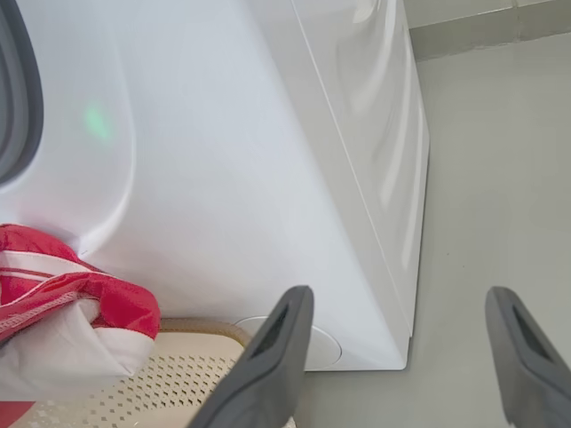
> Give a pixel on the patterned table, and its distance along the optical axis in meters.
I can't tell, because I don't see any patterned table.
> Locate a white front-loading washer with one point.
column 242, row 132
